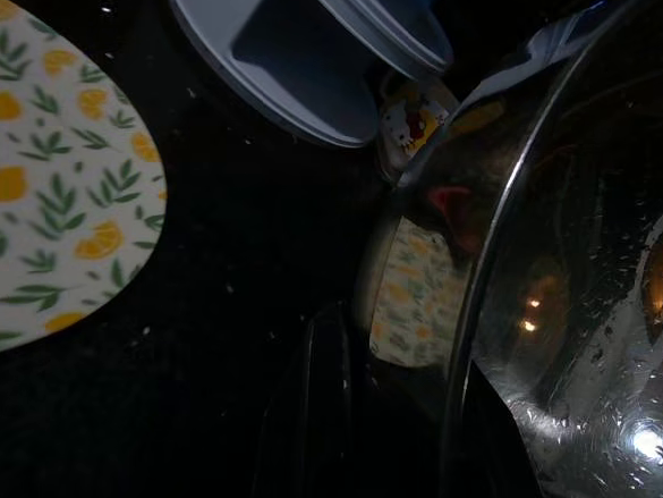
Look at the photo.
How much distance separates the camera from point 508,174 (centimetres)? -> approx. 6.1 centimetres
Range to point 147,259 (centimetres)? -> approx. 23.4 centimetres
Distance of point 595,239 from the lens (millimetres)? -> approx. 143 millimetres
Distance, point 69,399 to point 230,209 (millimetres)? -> approx. 149 millimetres
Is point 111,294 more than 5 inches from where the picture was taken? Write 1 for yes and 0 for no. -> 1
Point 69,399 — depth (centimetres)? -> approx. 17.6 centimetres
